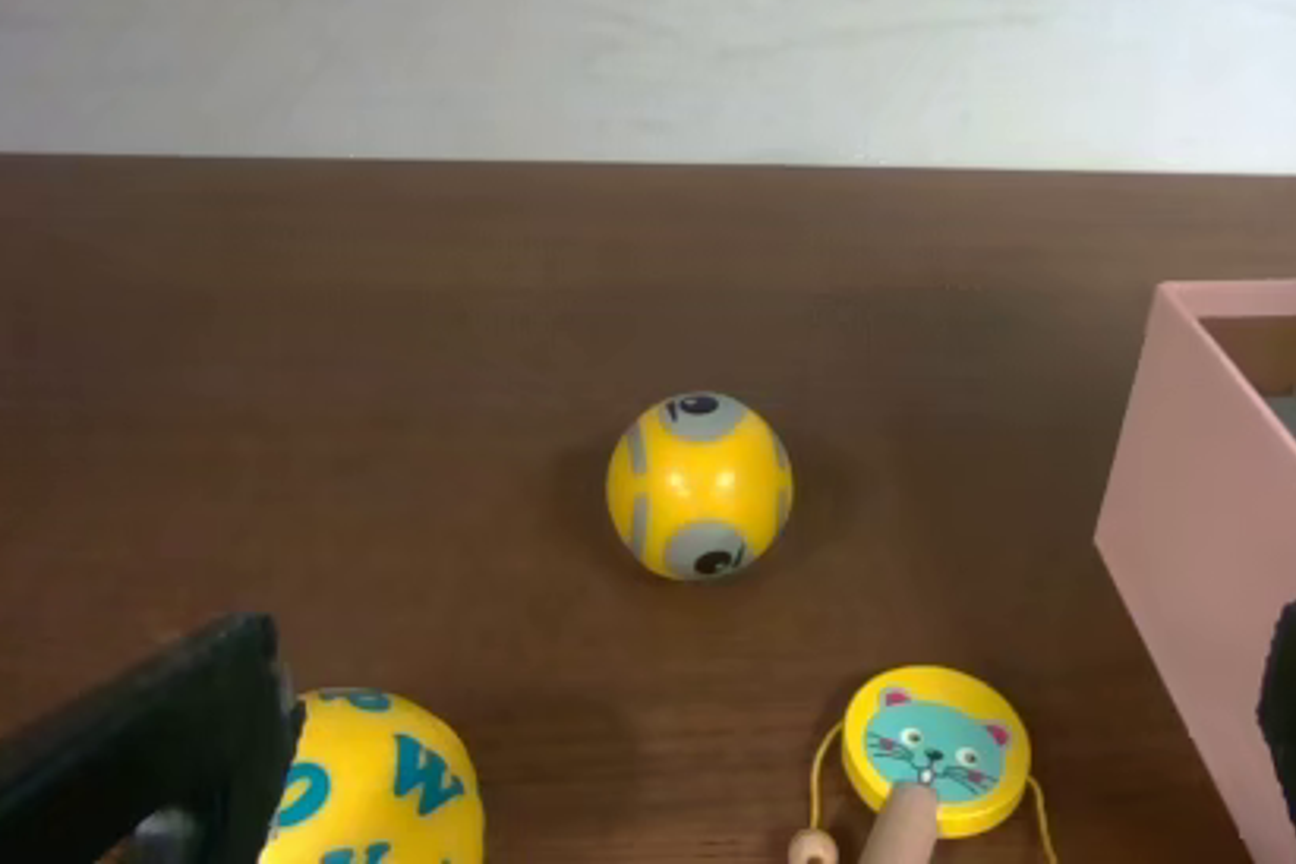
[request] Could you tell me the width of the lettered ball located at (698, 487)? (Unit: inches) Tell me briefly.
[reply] Around 2.3 inches, I'd say.
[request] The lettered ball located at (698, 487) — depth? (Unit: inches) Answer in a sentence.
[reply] It's 12.0 inches away.
